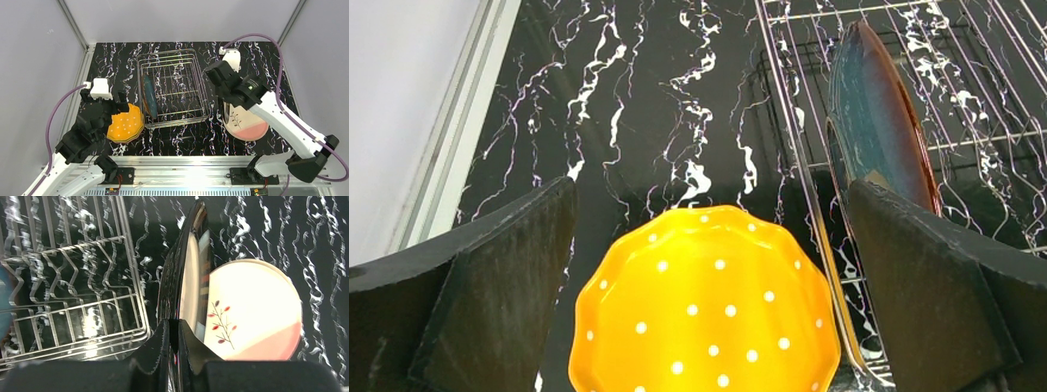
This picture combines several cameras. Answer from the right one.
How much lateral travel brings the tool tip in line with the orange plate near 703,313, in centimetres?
Left: 1.3 cm.

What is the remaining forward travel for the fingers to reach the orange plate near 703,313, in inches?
1.7 in.

